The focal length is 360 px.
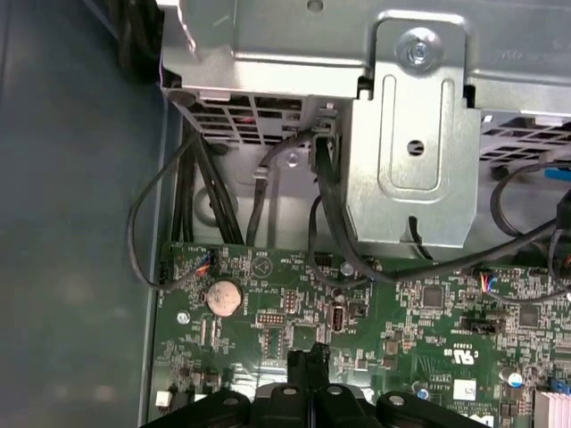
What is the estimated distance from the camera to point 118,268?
0.539 feet

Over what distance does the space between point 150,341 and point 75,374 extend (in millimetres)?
73

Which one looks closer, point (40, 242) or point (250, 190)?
point (40, 242)

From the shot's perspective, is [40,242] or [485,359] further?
[485,359]

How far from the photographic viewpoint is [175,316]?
0.688 ft

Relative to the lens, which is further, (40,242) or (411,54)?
(411,54)

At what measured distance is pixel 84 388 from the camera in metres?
0.141

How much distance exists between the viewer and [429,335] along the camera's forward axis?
0.210 meters

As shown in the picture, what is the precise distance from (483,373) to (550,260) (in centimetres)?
7.7

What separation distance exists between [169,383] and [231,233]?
0.317 feet

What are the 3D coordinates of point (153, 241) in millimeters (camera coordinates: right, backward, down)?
(-75, -203, 13)

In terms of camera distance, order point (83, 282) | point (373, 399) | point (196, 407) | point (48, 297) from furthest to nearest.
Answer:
point (373, 399) → point (83, 282) → point (48, 297) → point (196, 407)

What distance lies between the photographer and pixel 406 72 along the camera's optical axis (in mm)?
132

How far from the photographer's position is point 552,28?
0.434ft

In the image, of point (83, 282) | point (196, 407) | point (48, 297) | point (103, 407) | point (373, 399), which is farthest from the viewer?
point (373, 399)

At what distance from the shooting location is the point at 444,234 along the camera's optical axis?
129 millimetres

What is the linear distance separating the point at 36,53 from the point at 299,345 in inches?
7.19

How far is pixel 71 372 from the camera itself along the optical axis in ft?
0.433

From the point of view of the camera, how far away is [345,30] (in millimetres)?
132

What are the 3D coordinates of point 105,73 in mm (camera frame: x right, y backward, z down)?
(-72, -141, -59)

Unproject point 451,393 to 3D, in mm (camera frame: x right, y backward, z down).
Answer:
(100, -208, 104)

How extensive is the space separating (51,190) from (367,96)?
0.116 meters

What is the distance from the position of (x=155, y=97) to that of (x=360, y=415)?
181 mm
